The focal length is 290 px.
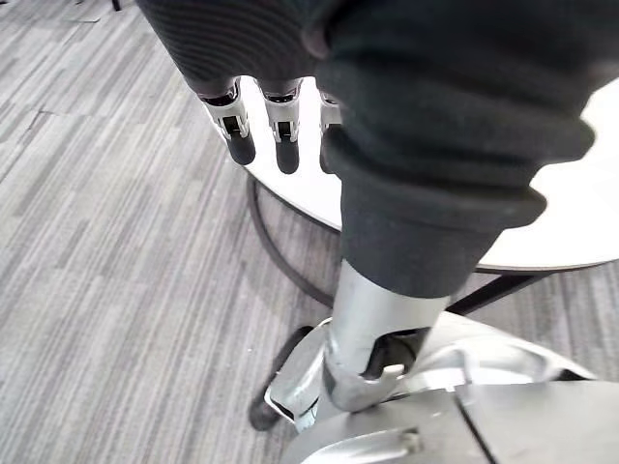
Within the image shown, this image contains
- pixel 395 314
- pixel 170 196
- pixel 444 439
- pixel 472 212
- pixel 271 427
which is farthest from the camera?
pixel 170 196

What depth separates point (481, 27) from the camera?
0.129 ft

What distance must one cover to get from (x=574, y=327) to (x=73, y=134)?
128.8 cm

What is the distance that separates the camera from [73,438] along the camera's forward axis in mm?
470

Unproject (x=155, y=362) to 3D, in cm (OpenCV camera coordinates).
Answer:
(-28.9, 21.5, 52.2)

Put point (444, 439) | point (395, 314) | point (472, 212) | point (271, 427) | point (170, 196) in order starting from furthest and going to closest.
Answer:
point (170, 196) → point (271, 427) → point (444, 439) → point (395, 314) → point (472, 212)

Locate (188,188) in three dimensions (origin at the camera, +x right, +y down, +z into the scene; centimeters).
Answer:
(-30.8, -12.4, 69.6)

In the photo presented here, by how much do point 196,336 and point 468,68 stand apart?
590 millimetres

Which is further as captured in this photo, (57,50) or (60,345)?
(57,50)

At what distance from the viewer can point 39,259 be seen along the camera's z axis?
625 millimetres

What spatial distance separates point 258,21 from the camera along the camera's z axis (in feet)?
0.213

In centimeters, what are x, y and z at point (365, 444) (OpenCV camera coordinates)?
(1.8, 7.6, 11.0)

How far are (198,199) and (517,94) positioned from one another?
0.710 m

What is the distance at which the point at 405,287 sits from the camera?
72mm

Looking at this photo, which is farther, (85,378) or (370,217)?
(85,378)

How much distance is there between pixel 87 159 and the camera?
749 millimetres

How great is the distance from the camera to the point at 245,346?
530 mm

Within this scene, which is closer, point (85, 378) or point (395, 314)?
point (395, 314)

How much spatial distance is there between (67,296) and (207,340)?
0.309 meters

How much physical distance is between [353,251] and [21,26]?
1.551 meters

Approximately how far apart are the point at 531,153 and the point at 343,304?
5.8cm

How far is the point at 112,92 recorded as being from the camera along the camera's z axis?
0.846 metres

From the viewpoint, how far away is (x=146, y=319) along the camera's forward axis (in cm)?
55.7
